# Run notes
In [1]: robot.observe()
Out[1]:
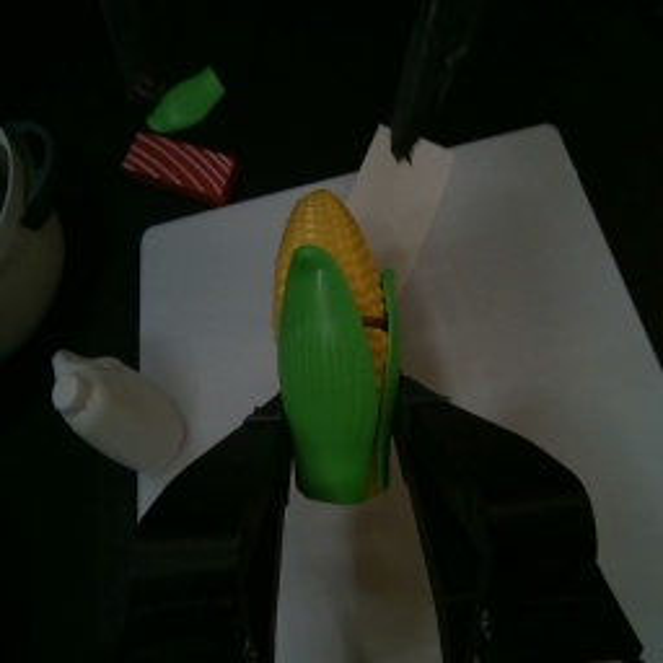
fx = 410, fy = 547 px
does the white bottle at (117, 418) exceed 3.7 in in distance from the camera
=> Yes
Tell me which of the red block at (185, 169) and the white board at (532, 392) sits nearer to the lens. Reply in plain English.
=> Closer: the white board
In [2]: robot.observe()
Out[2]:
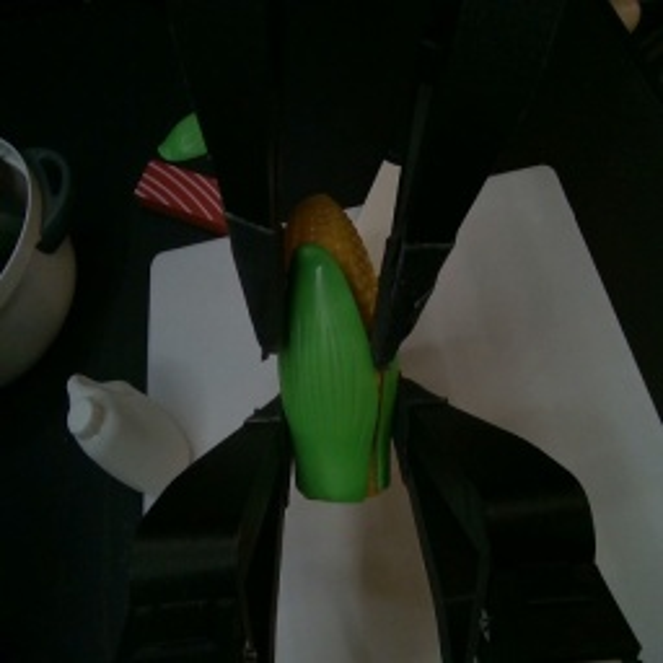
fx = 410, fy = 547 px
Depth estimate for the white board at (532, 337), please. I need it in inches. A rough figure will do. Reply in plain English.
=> Somewhere near 9 in.
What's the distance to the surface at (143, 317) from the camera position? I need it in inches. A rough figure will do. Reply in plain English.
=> 10 in, roughly.
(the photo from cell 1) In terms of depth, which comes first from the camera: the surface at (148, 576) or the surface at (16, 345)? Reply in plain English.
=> I'd say the surface at (148, 576).
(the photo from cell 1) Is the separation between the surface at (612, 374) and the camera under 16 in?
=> Yes
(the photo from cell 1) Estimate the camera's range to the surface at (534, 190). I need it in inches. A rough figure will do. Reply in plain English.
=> It's roughly 9 in from the lens.
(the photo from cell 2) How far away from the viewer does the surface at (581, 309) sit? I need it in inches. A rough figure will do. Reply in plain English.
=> The camera is 9 in from the surface at (581, 309).
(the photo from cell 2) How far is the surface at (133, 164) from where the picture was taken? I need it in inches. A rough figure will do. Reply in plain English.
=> Its depth is about 12 in.
